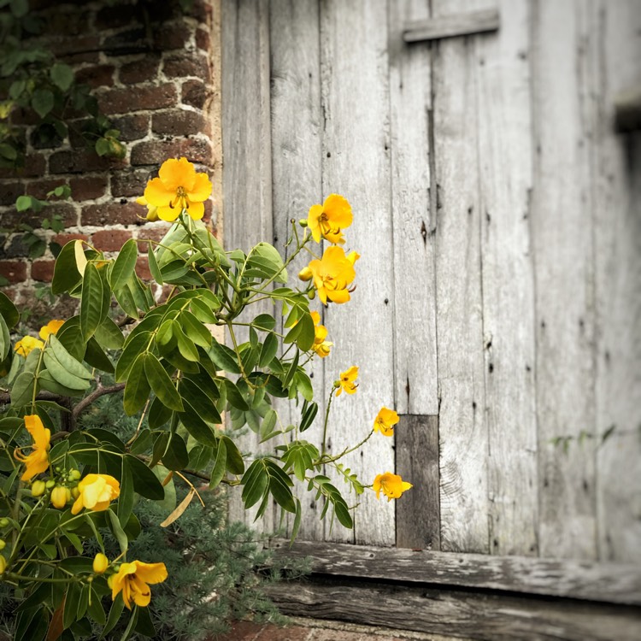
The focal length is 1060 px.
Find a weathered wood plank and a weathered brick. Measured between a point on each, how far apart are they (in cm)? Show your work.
Weathered wood plank: pixel (422, 479), depth ≈ 277.0 cm
Weathered brick: pixel (171, 151), depth ≈ 301.4 cm
Offset in the image plane ≈ 113.0 cm
Depth offset = 301.4 - 277.0 = 24.4 cm
Distance = sqrt(offset in the image plane^2 + depth offset^2) = sqrt(113.0^2 + 24.4^2) = 115.6 cm
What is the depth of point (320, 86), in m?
2.95
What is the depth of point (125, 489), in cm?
199.6
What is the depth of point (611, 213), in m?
1.48
